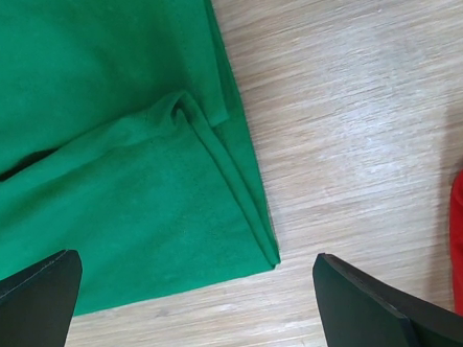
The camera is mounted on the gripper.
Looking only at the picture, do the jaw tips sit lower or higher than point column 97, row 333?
Higher
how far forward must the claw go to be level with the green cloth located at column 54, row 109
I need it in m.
0.095 m
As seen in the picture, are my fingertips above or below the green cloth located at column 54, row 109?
Below
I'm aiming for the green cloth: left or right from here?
Left
